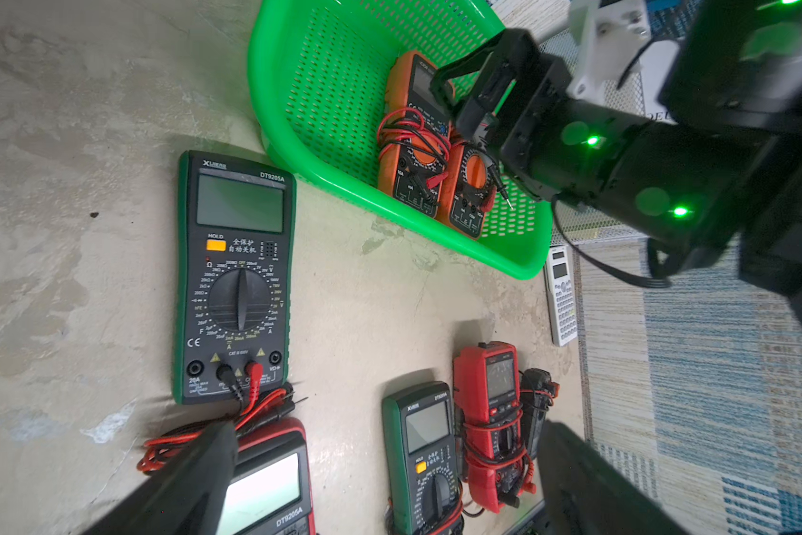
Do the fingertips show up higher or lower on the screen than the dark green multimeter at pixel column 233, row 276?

Lower

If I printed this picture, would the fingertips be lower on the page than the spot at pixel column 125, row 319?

Yes

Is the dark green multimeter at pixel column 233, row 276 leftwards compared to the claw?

Yes

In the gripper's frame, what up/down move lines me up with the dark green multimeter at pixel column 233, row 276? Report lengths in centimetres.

3.0 centimetres down

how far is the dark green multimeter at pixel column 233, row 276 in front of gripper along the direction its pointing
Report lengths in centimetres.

About 14.1 centimetres

